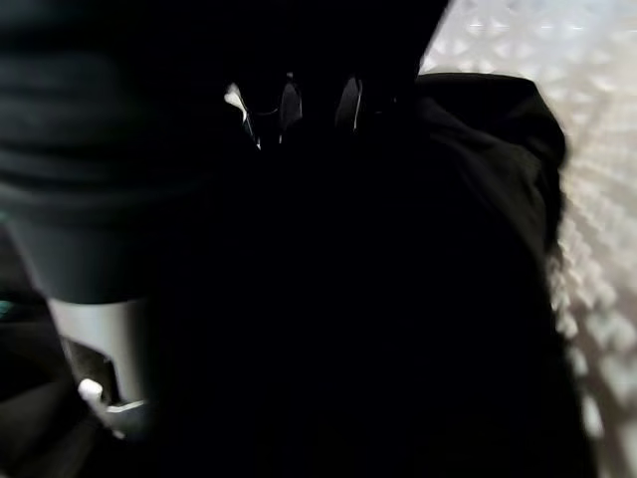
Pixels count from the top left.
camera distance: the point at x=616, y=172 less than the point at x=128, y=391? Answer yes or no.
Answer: no
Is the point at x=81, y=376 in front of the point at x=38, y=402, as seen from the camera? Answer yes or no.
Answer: yes
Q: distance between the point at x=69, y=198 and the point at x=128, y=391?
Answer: 51 millimeters
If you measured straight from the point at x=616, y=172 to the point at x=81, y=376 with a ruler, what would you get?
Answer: 242 millimeters
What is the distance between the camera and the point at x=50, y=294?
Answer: 98 millimeters
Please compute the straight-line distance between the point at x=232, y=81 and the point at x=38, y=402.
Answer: 161 millimeters
